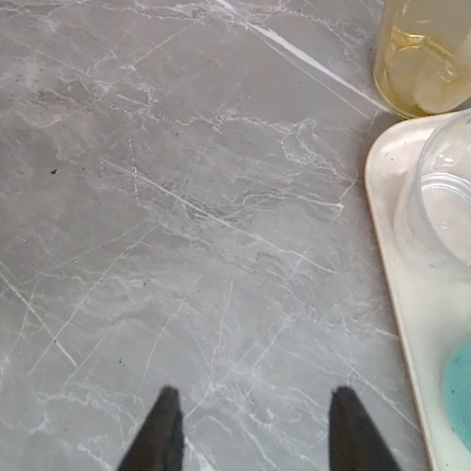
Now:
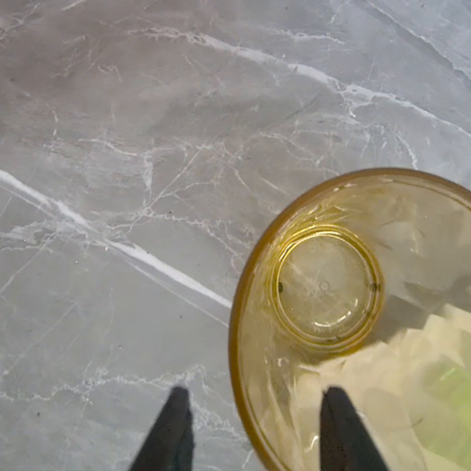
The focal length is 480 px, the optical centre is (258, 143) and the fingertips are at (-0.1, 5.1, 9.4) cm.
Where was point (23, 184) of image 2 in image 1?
out of view
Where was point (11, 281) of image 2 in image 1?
[169, 39]
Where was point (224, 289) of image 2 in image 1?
[337, 69]
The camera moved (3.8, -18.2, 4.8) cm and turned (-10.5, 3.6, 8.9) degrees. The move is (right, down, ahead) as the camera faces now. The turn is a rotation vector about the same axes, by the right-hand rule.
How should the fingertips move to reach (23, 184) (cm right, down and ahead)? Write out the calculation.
Match in image 1: out of view, so can't triangulate
Depth by eye ≈ 26.7 cm
Right of the camera = (x - centre x) * depth / focal length = (23 - 258) * 26.7 / 480 = -13.1 cm
Down from the camera = (y - centre y) * depth / focal length = (184 - 143) * 26.7 / 480 = 2.3 cm
From the fingertips = (right, down, depth) - fingertips = (-13.1, 2.3, 26.7) - (-0.1, 5.1, 9.4) = (-13.0, -2.8, 17.3) cm
Between the fingers? no
